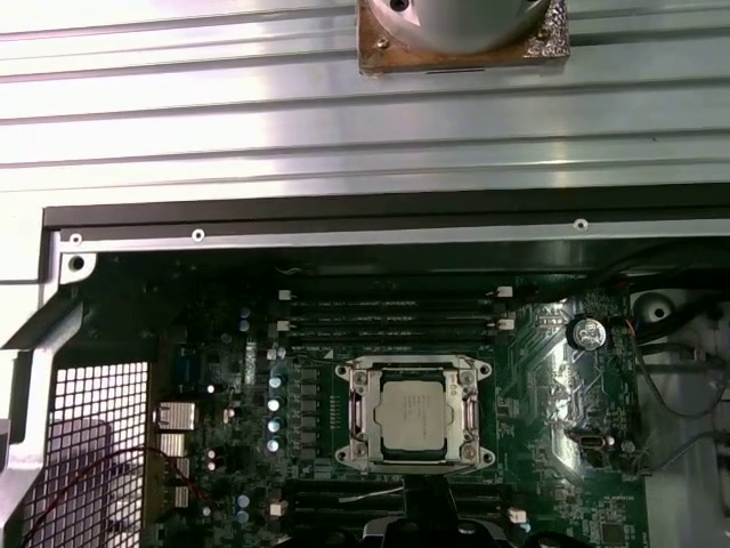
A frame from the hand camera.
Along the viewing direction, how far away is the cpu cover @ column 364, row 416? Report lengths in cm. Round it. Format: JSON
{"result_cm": 30}
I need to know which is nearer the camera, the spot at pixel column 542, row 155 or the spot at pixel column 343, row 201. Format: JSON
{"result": "spot at pixel column 343, row 201"}
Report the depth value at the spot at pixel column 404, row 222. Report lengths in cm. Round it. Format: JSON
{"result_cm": 15}
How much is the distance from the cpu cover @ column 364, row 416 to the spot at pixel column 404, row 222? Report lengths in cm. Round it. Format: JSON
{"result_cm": 18}
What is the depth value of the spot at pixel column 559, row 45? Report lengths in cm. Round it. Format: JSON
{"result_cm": 31}
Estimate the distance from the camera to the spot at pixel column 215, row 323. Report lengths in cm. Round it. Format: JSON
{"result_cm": 31}
